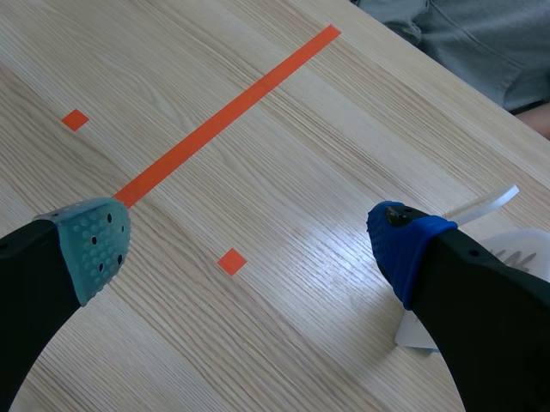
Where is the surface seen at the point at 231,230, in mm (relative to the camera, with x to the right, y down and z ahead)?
(-47, 25, 328)

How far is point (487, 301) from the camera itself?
0.07 metres

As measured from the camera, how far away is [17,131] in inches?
12.82

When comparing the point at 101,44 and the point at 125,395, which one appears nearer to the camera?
the point at 125,395

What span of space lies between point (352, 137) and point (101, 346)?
1.077ft

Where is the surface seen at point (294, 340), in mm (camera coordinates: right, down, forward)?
(13, 122, 300)

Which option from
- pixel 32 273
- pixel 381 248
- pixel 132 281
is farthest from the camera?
pixel 132 281

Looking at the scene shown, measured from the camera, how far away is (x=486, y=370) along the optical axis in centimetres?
7.1

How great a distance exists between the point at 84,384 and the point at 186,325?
3.39 inches

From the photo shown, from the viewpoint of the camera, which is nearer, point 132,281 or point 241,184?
point 132,281

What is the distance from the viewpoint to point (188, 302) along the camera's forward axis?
11.64 inches

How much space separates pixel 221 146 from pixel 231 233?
0.10 meters

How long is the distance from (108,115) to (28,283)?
0.32 metres

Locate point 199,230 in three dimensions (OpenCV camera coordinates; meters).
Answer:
(-0.077, 0.025, 0.322)

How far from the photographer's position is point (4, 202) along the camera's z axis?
29.8 cm

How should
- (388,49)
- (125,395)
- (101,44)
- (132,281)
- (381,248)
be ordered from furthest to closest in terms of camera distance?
(388,49)
(101,44)
(132,281)
(125,395)
(381,248)

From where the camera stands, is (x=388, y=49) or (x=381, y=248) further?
(x=388, y=49)

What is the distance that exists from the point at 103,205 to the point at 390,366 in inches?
11.68

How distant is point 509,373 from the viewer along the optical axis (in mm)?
66

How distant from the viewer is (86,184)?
0.32 metres

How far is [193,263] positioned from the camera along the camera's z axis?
12.19 inches

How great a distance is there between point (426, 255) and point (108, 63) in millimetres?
408

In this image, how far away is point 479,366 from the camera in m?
0.07
